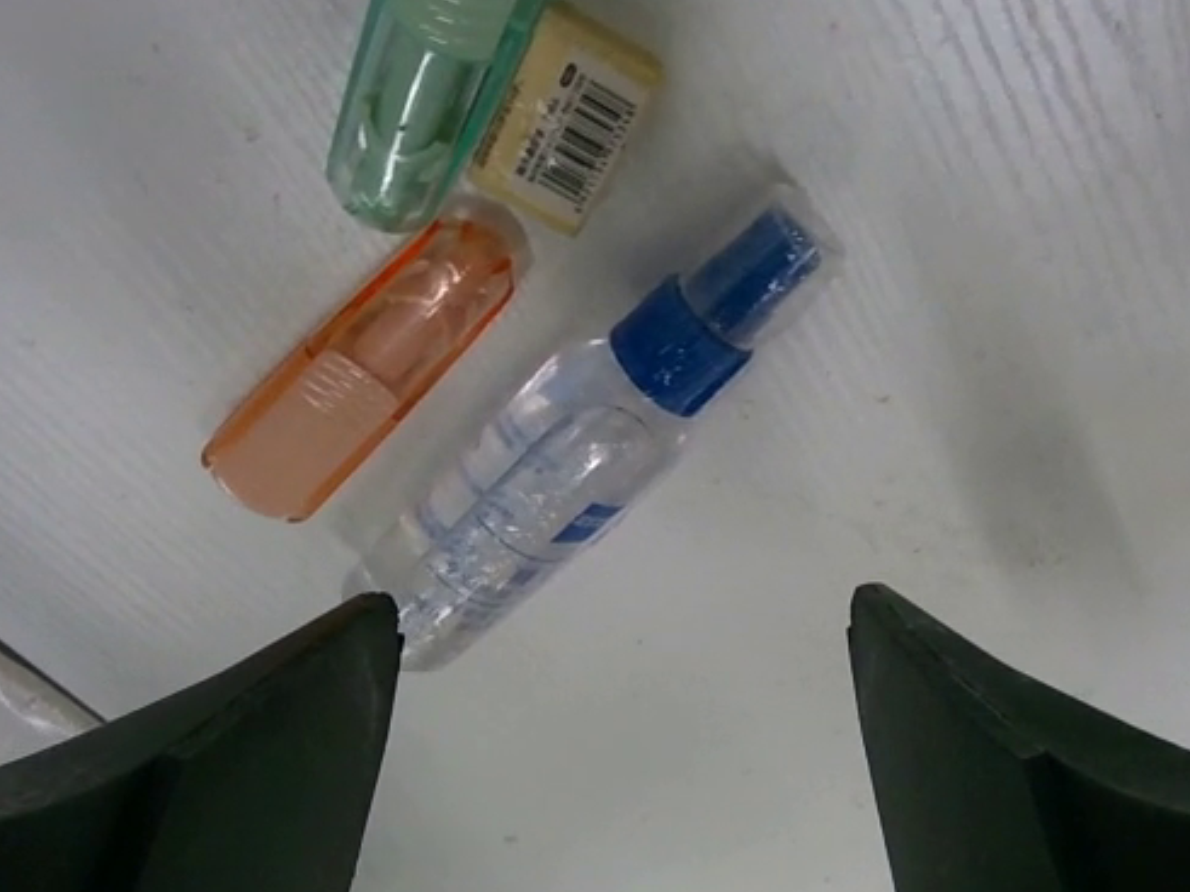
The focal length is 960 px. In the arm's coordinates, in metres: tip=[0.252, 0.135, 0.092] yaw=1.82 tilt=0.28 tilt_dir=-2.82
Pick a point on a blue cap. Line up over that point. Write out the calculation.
Blue cap: at (687, 338)
Going straight down, the gripper lands at: (633, 462)
Offset right in the image ≈ 0.010 m
Offset up in the image ≈ 0.024 m
Image right, in the arm's axes = (cos(yaw), sin(yaw)) = (cos(1.82), sin(1.82)) = (-0.247, 0.969)
Image up, in the arm's axes = (-sin(yaw), cos(yaw)) = (-0.969, -0.247)
Move = offset right × image right + offset up × image up = 0.010 × (-0.247, 0.969) + 0.024 × (-0.969, -0.247) = (-0.026, 0.004) m
Target = tip + move = (0.252, 0.135) + (-0.026, 0.004) = (0.226, 0.139) m
Distance to move = √((-0.026)² + 0.004²) = 0.026 m
Lined up before moving (within 0.02 m)? 0.026 ≥ 0.02, so no
